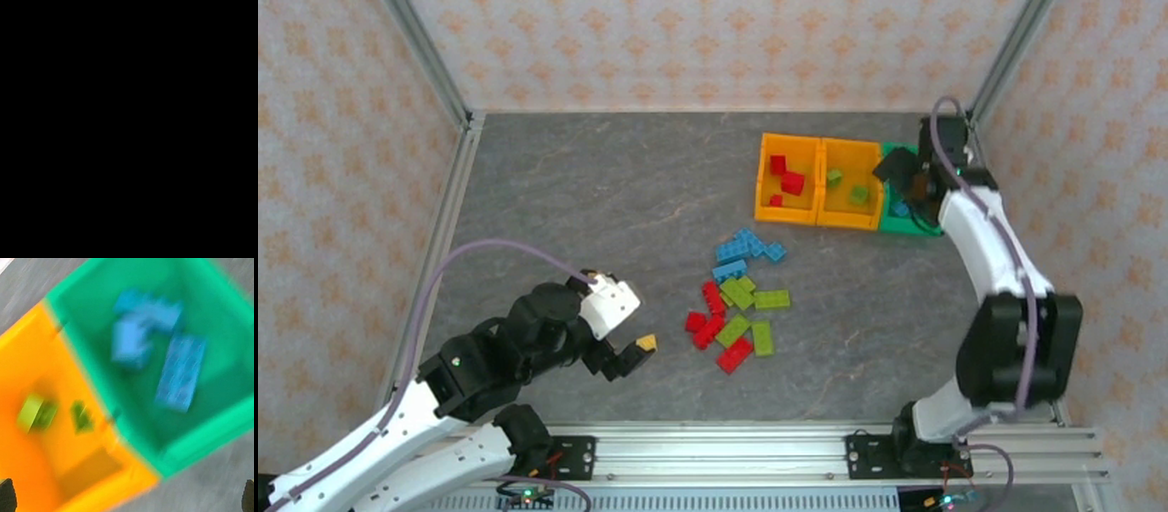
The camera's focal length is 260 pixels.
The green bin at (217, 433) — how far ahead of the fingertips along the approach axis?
3.7 inches from the fingertips.
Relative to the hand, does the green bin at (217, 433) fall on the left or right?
Confirmed: right.
